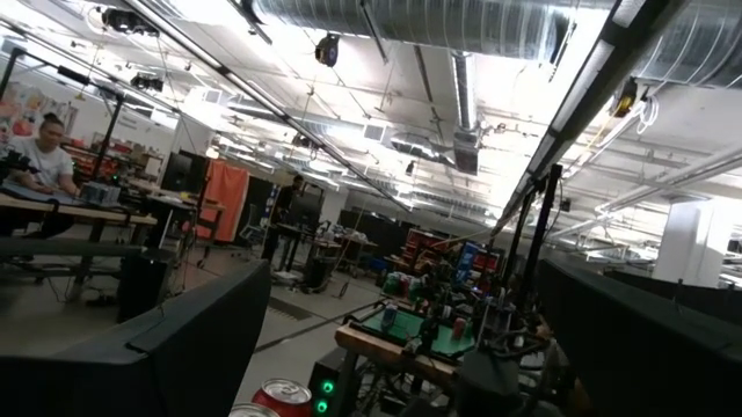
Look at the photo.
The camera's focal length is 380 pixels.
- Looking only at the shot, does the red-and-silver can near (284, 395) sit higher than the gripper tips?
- No.
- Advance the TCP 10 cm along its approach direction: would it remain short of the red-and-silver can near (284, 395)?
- Yes
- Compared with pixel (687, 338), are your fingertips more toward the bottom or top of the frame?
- The fingertips are nearer the top of the frame than pixel (687, 338).
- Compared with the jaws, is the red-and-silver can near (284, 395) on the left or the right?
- It's left for the red-and-silver can near (284, 395).
